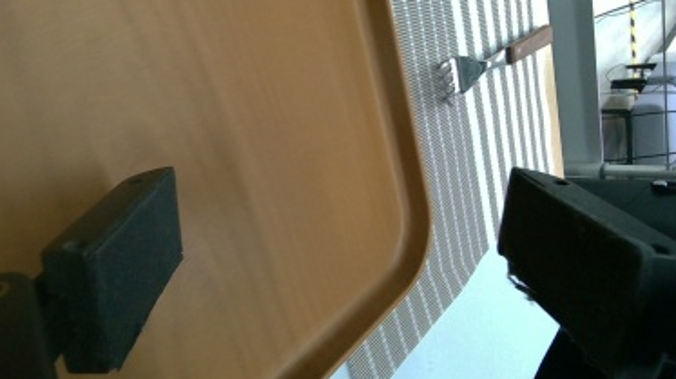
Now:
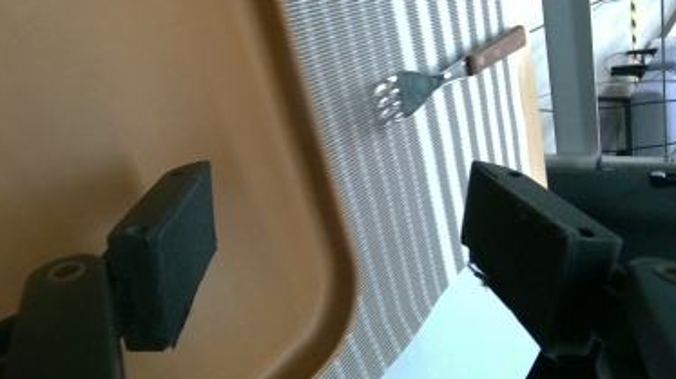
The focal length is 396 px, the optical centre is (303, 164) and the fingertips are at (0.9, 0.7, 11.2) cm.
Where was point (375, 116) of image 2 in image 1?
[437, 92]
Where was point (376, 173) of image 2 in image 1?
[437, 140]
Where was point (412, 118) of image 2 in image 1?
[463, 97]
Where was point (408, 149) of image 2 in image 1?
[460, 123]
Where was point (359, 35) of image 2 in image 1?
[427, 22]
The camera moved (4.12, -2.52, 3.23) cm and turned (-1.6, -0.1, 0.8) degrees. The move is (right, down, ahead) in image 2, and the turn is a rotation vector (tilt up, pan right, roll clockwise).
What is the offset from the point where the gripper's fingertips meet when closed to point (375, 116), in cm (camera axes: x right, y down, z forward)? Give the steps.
Same point in image 1: (437, 92)
Lens distortion: small
Without the rotation = (437, 92) rotated by (1.6, 0.1, -0.8) degrees = (437, 79)
Disparity in x = 437 - 375 = 62 px
Pixels from centre = 437 - 303 = 134 px
Depth = (focal length * move right - pixels from centre * move ahead) / disparity = (396 * 4.12 - 134 * 3.23) / 62 = (1631.52 - 432.82) / 62 = 1198.7 / 62 = 19.3 cm
Right of the camera = (x - centre x) * depth / focal length = (375 - 303) * 19.3 / 396 = 3.5 cm
Down from the camera = (y - centre y) * depth / focal length = (116 - 164) * 19.3 / 396 = -2.3 cm
Offset = (right, down, depth) - fingertips = (3.5, -2.3, 19.3) - (0.9, 0.7, 11.2) = (2.6, -3.0, 8.1) cm
Between the fingers? no
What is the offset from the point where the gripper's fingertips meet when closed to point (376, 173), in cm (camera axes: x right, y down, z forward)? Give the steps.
Same point in image 1: (437, 140)
Lens distortion: small
Without the rotation = (437, 140) rotated by (1.6, 0.1, -0.8) degrees = (438, 127)
Disparity in x = 438 - 376 = 62 px
Pixels from centre = 438 - 303 = 135 px
Depth = (focal length * move right - pixels from centre * move ahead) / disparity = (396 * 4.12 - 135 * 3.23) / 62 = (1631.52 - 436.05) / 62 = 1195.47 / 62 = 19.3 cm
Right of the camera = (x - centre x) * depth / focal length = (376 - 303) * 19.3 / 396 = 3.6 cm
Down from the camera = (y - centre y) * depth / focal length = (173 - 164) * 19.3 / 396 = 0.4 cm
Offset = (right, down, depth) - fingertips = (3.6, 0.4, 19.3) - (0.9, 0.7, 11.2) = (2.7, -0.3, 8.1) cm
Between the fingers? no
